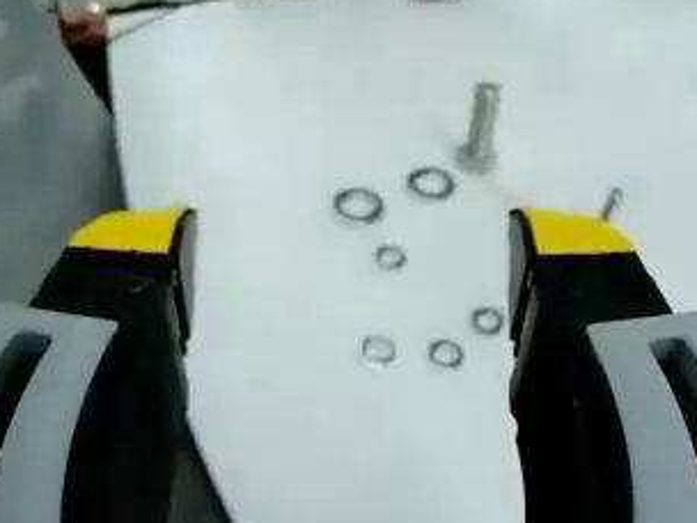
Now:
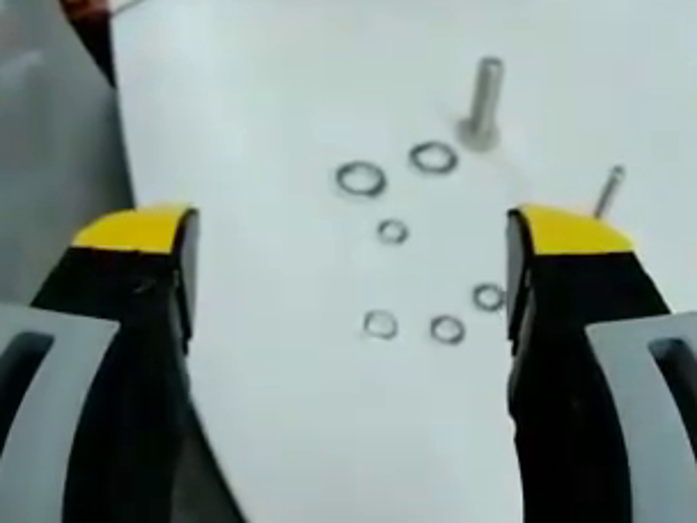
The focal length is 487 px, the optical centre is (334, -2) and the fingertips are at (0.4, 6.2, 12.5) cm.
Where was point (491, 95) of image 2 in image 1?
[488, 119]
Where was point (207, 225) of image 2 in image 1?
[205, 228]
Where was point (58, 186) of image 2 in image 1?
[54, 212]
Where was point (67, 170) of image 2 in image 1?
[64, 196]
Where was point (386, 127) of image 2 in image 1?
[383, 152]
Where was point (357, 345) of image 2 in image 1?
[355, 370]
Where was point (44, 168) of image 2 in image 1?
[41, 194]
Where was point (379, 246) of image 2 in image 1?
[377, 272]
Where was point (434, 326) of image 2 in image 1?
[432, 351]
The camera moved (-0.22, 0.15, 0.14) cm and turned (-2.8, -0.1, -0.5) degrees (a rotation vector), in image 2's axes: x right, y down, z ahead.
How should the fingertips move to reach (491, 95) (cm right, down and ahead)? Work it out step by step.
Same point in image 1: (488, 119)
Lens distortion: small
Without the rotation = (488, 119) rotated by (2.8, 0.1, 0.5) degrees = (486, 95)
Parallax in x = 486 − 491 = -5 px, too small to triangulate
Depth by eye ≈ 32.7 cm
Right of the camera ≈ 11.1 cm
Down from the camera ≈ 6.8 cm
Offset = (right, down, depth) − fingertips = (11.1, 6.8, 32.7) − (0.4, 6.2, 12.5) = (10.7, 0.6, 20.2) cm
Would the fingertips close on that exact spot? no
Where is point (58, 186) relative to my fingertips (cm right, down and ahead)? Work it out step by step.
Same point in image 1: (54, 212)
Lens distortion: too large to triangulate
Depth by eye ≈ 25.3 cm
Right of the camera ≈ -17.3 cm
Down from the camera ≈ 11.8 cm
Offset = (right, down, depth) − fingertips = (-17.3, 11.8, 25.3) − (0.4, 6.2, 12.5) = (-17.7, 5.6, 12.8) cm
Would the fingertips close on that exact spot? no
